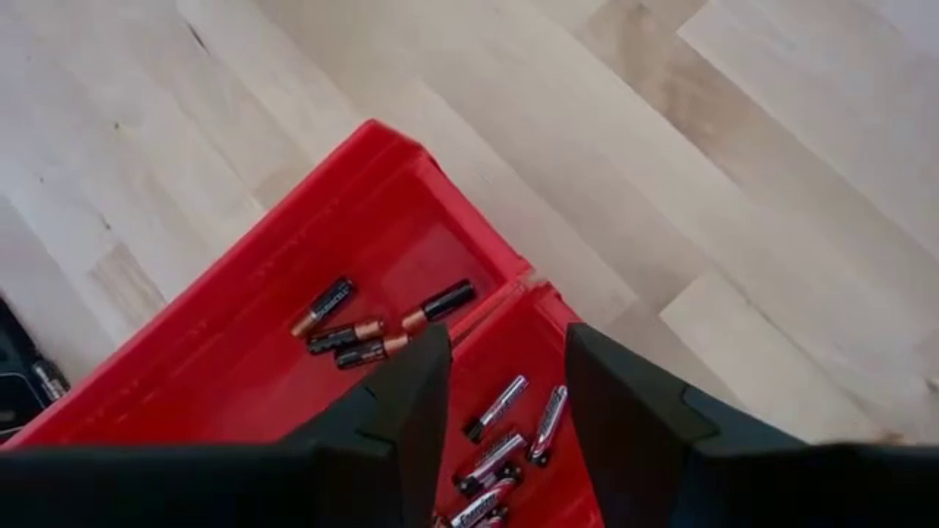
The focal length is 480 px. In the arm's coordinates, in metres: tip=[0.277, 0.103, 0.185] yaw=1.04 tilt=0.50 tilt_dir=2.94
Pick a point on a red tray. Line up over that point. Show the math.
Red tray: pixel (206, 352)
Spot straight below the gripper: (538, 327)
Error right in the picture ≈ -0.184 m
Error up in the picture ≈ -0.014 m
Picture right, in the arm's axes = (cos(yaw), sin(yaw)) = (cos(1.04), sin(1.04)) = (0.506, 0.862)
Picture up, in the arm's axes = (-sin(yaw), cos(yaw)) = (-0.862, 0.506)
Move = error right × picture right + error up × picture up = -0.184 × (0.506, 0.862) + (-0.014) × (-0.862, 0.506) = (-0.081, -0.166) m
Target = tip + move = (0.277, 0.103) + (-0.081, -0.166) = (0.196, -0.063) m
Length of the move = √((-0.081)² + (-0.166)²) = 0.185 m
Lined up before the move (within 0.02 m)? 0.185 ≥ 0.02, so no
